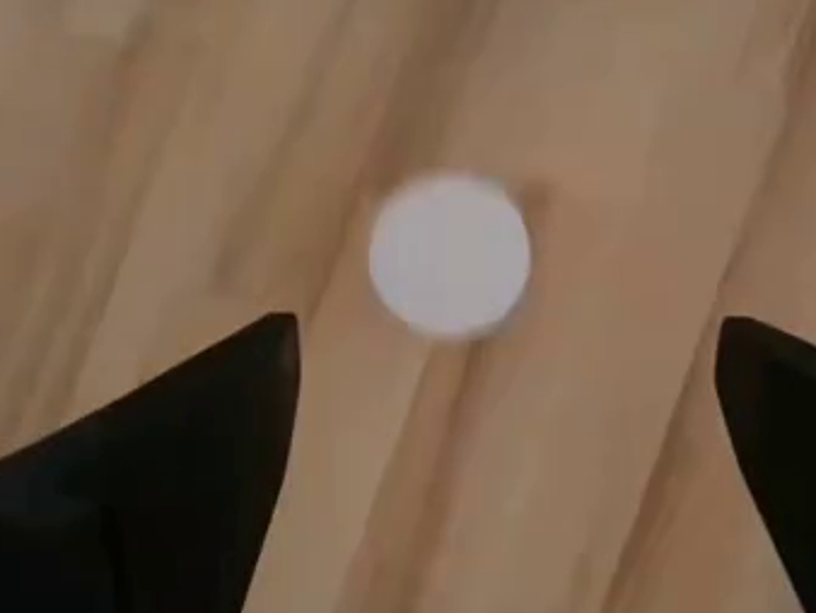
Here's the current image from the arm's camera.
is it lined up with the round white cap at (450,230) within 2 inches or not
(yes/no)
yes
